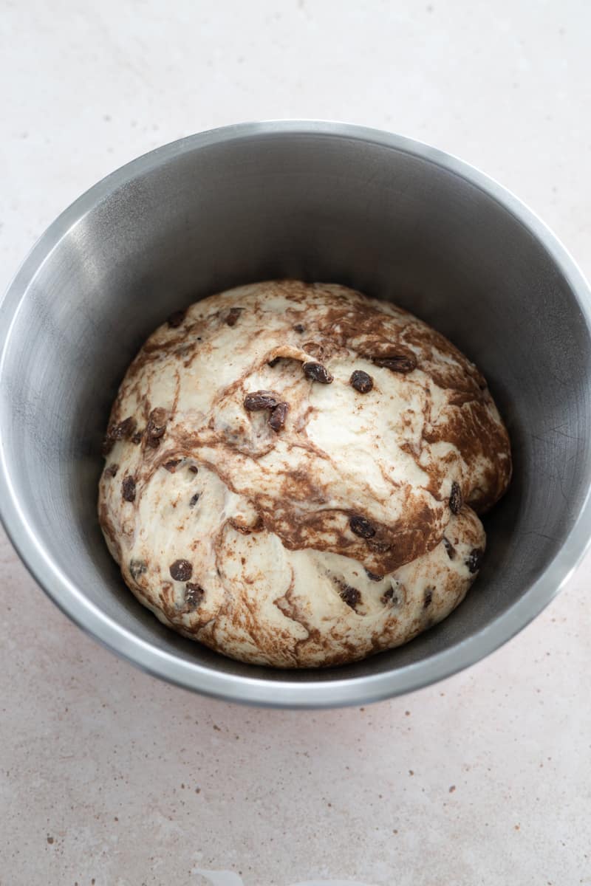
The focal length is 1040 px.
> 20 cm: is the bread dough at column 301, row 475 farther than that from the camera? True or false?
True.
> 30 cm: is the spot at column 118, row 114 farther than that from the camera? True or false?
True.
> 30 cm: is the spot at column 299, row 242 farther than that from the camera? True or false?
True.
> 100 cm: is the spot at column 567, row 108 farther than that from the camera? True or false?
False.
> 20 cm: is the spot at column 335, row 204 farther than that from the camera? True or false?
True.
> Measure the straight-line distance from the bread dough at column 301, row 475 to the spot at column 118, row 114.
25.7 cm.
